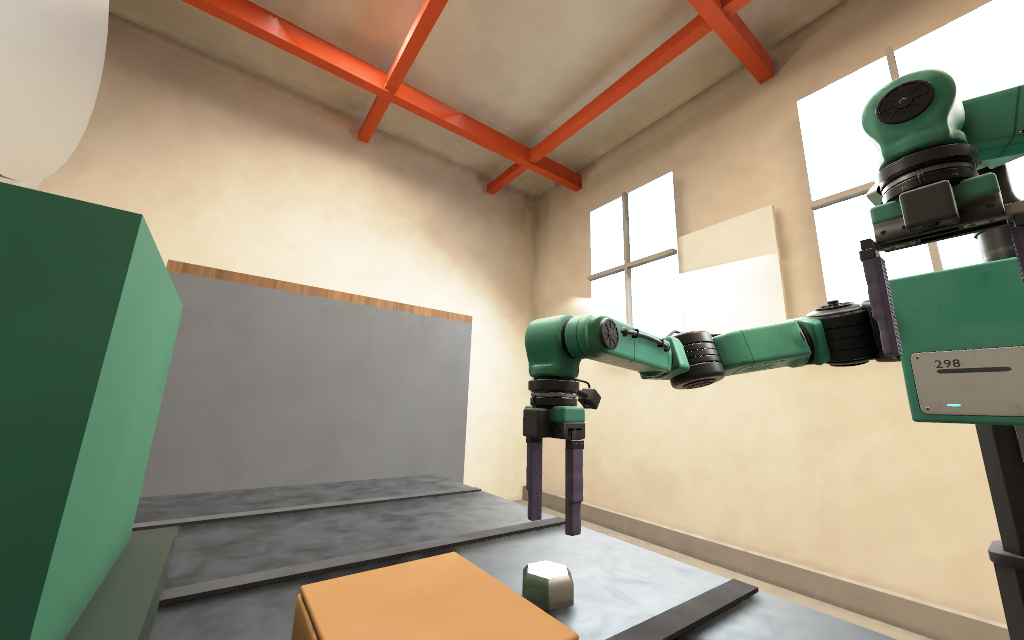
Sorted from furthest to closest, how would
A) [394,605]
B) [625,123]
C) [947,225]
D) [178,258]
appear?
[625,123] → [178,258] → [947,225] → [394,605]

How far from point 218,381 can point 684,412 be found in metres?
3.208

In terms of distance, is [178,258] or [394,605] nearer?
[394,605]

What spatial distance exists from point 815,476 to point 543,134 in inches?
152.36

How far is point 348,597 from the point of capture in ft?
0.862

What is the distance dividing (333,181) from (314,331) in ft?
8.153

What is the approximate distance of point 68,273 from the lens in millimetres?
230

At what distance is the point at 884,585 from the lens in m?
2.169

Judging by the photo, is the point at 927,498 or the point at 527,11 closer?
the point at 927,498

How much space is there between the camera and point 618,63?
10.977 feet

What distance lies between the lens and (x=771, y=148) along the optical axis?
9.926 ft

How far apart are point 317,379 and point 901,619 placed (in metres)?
3.291

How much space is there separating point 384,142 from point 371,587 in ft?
15.480

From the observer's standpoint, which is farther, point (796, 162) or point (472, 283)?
point (472, 283)

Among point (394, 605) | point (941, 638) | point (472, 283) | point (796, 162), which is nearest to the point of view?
point (394, 605)

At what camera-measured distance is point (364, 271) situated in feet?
12.817

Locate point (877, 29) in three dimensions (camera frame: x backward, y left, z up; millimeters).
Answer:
(-2594, -2458, 1953)

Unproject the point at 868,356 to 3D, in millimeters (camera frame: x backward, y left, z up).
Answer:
(-614, -567, -58)

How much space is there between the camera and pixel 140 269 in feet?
0.898

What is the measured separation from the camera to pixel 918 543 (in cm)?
209.1

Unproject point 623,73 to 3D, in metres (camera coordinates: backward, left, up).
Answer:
(-3.443, -0.995, 2.200)

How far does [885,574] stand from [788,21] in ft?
12.429

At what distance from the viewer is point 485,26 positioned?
10.035ft
